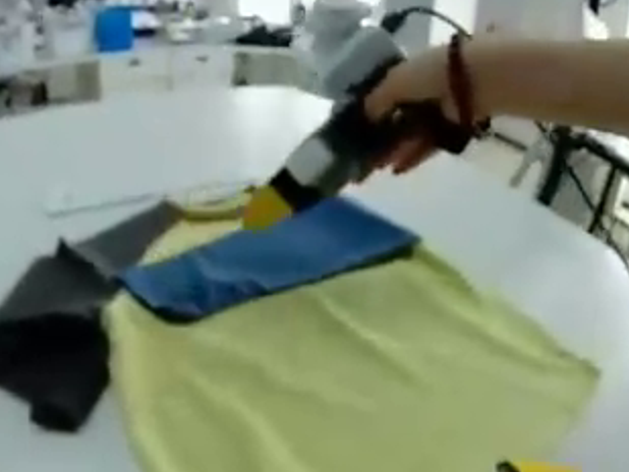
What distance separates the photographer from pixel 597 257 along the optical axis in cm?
55.7

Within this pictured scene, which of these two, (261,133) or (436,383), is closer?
(436,383)

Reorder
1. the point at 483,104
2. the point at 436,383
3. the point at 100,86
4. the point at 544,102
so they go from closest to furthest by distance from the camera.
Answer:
the point at 544,102, the point at 483,104, the point at 436,383, the point at 100,86

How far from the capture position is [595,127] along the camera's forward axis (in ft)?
0.773

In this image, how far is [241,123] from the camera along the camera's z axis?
83.1 centimetres

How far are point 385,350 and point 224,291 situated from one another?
13.7 centimetres

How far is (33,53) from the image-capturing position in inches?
70.49

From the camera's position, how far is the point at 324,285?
380mm

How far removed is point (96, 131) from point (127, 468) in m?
0.677

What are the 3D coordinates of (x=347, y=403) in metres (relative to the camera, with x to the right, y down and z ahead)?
(0.024, 0.108, 0.268)

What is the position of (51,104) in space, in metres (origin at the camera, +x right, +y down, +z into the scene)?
(-2.692, -1.485, 3.827)

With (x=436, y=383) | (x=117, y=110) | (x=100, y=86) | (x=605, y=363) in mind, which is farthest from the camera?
(x=100, y=86)

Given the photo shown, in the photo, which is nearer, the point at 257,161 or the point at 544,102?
the point at 544,102

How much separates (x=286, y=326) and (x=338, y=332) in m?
0.041

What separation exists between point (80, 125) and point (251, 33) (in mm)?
2188

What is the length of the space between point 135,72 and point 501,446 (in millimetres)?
2360

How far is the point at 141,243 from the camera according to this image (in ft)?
1.296

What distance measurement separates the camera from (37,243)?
1.224 ft

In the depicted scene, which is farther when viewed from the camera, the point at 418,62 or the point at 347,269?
the point at 347,269

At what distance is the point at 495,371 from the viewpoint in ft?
1.038

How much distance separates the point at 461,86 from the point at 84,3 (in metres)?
6.169

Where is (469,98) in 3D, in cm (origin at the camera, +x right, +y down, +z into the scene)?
(10.6, -9.3, 26.9)

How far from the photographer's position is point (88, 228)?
40.9 centimetres
